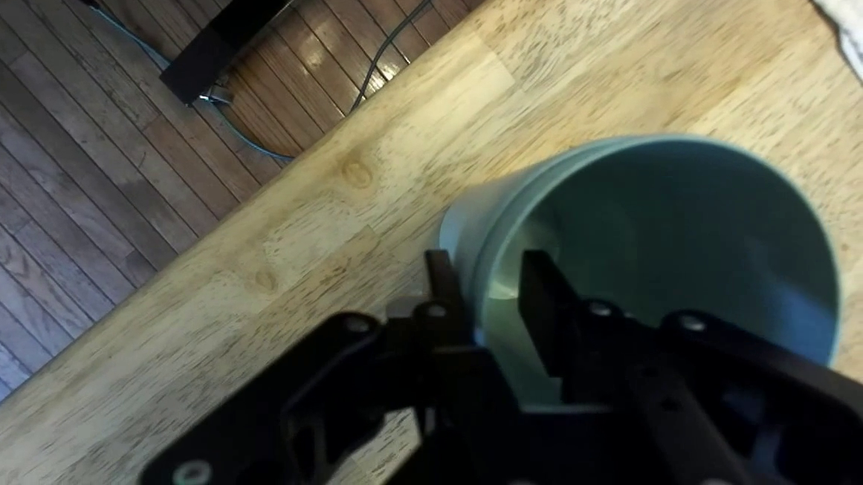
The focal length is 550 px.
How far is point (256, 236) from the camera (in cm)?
26.1
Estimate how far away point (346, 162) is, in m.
0.260
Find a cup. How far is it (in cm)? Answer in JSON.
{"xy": [676, 227], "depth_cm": 18.8}
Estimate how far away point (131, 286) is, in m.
1.189
